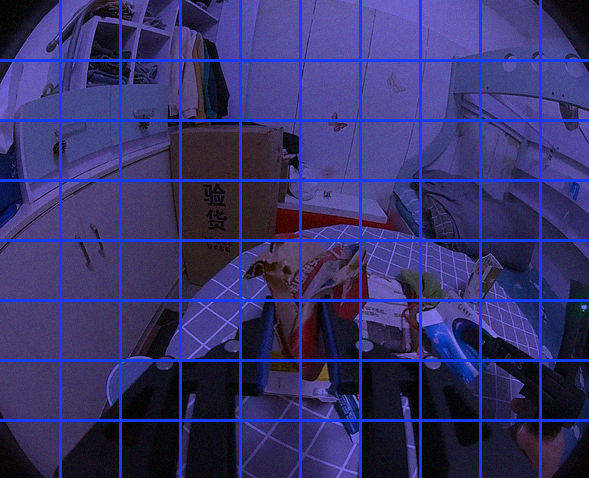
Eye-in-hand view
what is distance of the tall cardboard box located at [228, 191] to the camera around 88 cm
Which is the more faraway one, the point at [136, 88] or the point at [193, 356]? the point at [136, 88]
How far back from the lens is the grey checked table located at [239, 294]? around 26 cm
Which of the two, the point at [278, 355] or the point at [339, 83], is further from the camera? the point at [339, 83]
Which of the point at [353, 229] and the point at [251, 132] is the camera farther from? the point at [251, 132]
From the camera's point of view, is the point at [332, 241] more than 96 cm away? no
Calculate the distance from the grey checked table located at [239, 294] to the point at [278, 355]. around 13 cm
